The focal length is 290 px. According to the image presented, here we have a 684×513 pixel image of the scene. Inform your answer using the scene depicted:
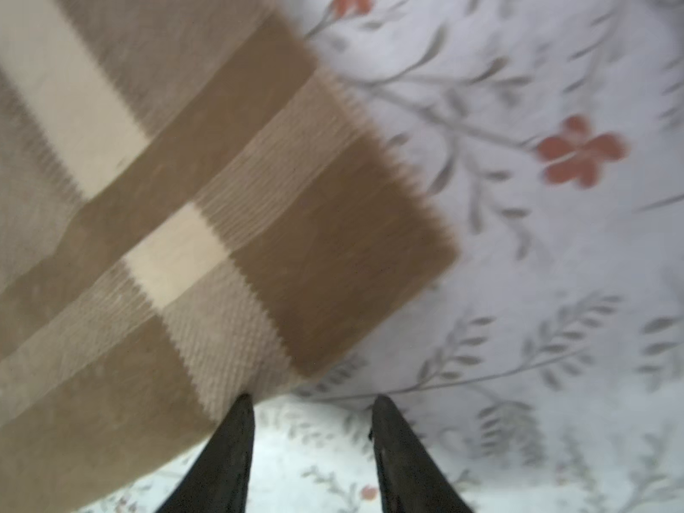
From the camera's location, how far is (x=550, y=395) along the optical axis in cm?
9.3

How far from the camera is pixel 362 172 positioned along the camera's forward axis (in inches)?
3.57

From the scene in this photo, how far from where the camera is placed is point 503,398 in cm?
9.5

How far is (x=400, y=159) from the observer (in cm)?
8.9

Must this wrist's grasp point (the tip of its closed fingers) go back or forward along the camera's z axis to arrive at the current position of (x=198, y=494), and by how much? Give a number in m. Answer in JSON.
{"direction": "back", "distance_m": 0.039}

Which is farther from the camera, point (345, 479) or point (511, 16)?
point (345, 479)

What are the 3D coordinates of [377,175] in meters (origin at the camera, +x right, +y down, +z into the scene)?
(0.011, -0.024, 0.090)

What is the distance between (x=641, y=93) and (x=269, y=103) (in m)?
0.100

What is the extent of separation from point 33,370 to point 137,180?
0.088 meters

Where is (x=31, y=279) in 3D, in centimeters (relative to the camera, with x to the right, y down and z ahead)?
(-11.7, 0.8, 9.7)

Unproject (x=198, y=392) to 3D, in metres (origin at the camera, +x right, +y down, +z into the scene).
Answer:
(-0.056, 0.049, 0.107)

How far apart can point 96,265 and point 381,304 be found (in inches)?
4.03

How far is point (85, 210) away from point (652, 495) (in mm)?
195

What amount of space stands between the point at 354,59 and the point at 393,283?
65 mm

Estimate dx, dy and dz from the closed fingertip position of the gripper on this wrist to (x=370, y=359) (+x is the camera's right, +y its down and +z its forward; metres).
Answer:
(0.018, -0.017, 0.003)

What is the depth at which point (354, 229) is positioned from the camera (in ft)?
0.305

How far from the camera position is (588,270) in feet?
0.285

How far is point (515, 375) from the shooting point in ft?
0.306

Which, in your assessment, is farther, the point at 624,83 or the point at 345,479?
the point at 345,479

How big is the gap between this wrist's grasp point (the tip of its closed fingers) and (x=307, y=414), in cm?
1.1

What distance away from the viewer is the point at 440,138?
87 mm

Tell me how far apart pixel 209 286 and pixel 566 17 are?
12.7cm

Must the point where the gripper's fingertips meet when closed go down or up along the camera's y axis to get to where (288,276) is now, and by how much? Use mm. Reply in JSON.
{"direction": "up", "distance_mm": 43}

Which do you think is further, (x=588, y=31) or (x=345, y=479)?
(x=345, y=479)

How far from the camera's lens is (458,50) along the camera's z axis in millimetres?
84
